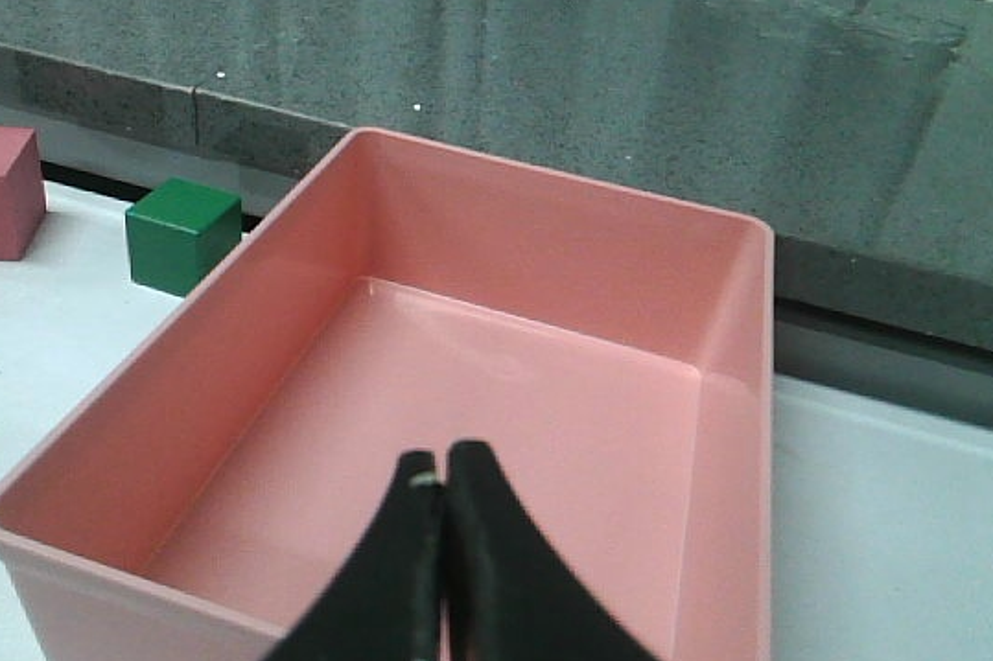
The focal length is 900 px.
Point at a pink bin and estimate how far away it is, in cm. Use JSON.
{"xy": [432, 297], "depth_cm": 56.1}
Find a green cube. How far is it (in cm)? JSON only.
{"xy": [185, 225], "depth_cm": 51.6}
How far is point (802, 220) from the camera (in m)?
0.502
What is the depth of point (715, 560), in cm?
35.7
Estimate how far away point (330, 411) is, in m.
0.463
